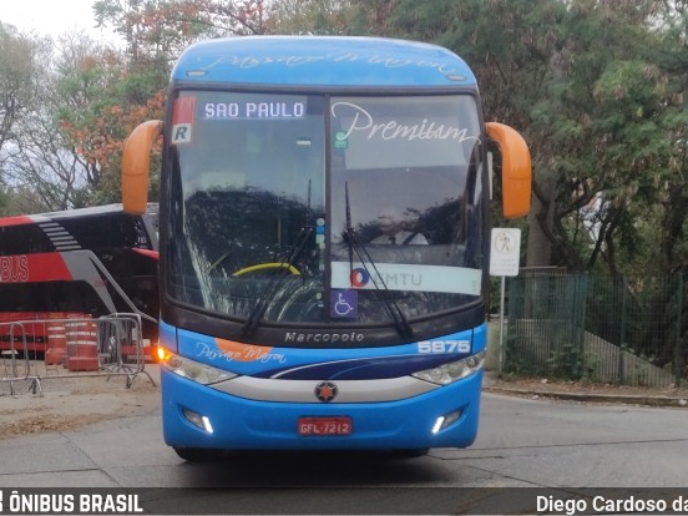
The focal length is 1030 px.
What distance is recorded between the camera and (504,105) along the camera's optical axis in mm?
19965

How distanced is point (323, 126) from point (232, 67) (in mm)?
930

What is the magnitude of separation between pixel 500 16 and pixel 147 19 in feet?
38.1

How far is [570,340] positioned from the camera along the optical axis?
19.7m

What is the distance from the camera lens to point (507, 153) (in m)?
8.41

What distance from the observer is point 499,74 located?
19.8 meters

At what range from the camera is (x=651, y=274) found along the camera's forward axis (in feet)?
64.8

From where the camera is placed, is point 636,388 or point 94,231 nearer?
point 636,388

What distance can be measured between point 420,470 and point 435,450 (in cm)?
105

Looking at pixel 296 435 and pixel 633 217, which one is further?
pixel 633 217

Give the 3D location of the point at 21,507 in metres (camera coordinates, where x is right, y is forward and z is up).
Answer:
(-2.50, 7.97, -1.94)

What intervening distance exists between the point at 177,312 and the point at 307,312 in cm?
104

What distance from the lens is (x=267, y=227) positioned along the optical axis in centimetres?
808

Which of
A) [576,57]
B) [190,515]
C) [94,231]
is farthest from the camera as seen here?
[94,231]

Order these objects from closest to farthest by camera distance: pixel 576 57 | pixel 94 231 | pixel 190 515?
pixel 190 515, pixel 576 57, pixel 94 231

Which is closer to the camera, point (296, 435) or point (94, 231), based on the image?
point (296, 435)

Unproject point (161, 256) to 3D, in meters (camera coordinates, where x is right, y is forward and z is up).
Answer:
(-1.48, 8.33, 0.02)

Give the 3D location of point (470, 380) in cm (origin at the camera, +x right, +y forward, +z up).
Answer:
(101, 820, -98)

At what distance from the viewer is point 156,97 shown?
2665 cm

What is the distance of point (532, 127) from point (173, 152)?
480 inches

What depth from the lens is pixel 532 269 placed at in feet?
70.2

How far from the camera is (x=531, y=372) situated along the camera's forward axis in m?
20.0

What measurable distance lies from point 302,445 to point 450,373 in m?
1.28
